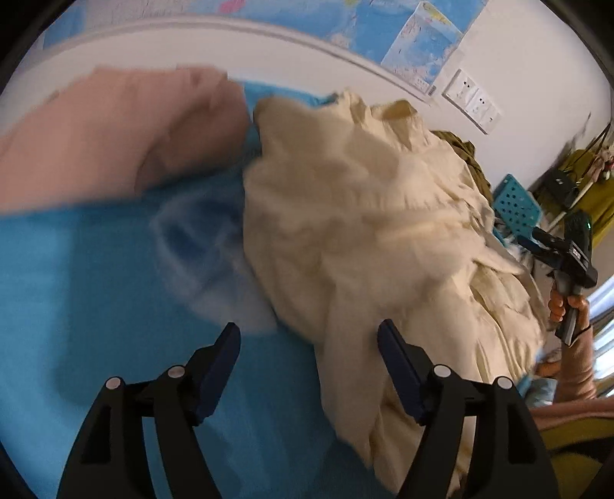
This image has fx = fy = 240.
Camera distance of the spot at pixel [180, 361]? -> 11 centimetres.
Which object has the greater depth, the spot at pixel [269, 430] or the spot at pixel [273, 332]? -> The spot at pixel [273, 332].
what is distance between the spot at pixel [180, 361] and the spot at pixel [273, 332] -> 6 centimetres.
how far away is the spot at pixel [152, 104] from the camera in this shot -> 11 centimetres.
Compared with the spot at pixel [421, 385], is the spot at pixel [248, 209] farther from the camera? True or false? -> True.
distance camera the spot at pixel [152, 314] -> 12 centimetres.
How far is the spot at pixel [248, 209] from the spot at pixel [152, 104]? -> 11 centimetres.
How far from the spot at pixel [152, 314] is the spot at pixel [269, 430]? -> 10 centimetres.
